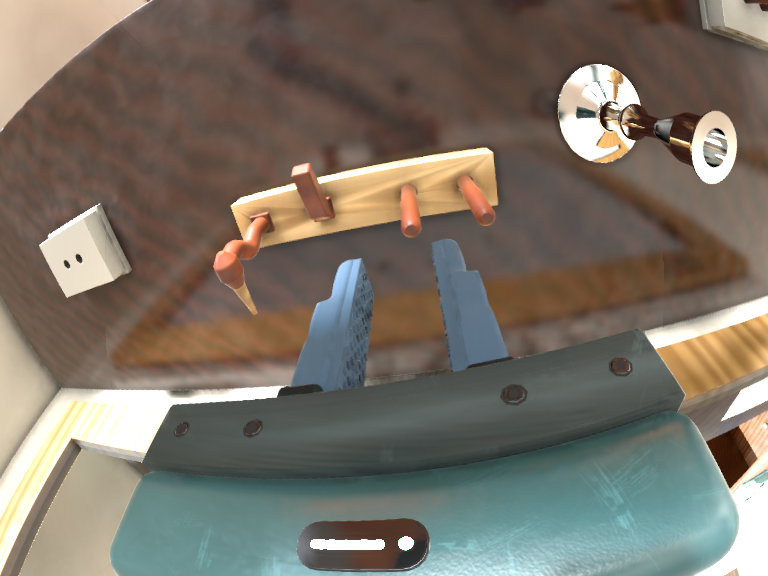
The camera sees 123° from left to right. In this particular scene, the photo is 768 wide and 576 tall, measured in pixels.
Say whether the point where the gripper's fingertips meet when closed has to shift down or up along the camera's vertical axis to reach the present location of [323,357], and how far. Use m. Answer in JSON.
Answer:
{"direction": "down", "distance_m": 0.027}

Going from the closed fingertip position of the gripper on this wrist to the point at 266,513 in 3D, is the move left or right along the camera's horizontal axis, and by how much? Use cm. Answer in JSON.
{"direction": "left", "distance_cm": 2.6}

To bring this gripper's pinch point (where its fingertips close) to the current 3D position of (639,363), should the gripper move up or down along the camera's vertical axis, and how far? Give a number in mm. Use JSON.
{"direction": "down", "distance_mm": 21}

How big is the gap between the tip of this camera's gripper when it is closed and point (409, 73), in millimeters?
182

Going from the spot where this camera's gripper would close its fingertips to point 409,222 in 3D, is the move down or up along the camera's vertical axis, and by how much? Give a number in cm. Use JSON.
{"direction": "up", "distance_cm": 3.0}

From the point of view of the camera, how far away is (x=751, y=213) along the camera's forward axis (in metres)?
0.265

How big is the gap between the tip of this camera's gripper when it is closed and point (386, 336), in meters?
0.232

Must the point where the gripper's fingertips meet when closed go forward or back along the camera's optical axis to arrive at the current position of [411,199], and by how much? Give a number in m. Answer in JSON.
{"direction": "forward", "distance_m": 0.084}

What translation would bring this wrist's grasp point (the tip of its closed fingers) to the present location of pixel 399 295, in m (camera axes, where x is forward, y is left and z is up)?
(0.196, -0.008, -0.015)

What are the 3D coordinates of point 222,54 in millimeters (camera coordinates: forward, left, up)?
(231, 134, 194)

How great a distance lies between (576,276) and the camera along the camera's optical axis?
1.075 feet

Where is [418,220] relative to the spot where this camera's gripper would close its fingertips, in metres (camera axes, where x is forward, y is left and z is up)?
(0.054, -0.013, 0.032)

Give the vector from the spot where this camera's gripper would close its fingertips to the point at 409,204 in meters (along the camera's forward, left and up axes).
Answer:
(0.075, -0.009, 0.047)

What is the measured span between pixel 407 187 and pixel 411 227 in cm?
7.1

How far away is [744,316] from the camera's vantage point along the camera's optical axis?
318 millimetres

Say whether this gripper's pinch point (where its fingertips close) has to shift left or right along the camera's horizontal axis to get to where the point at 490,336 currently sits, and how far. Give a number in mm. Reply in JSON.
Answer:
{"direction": "right", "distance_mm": 20}

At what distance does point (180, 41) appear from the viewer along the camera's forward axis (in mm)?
221

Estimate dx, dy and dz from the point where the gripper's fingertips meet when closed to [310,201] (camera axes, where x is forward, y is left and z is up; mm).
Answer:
(99, 61, 55)
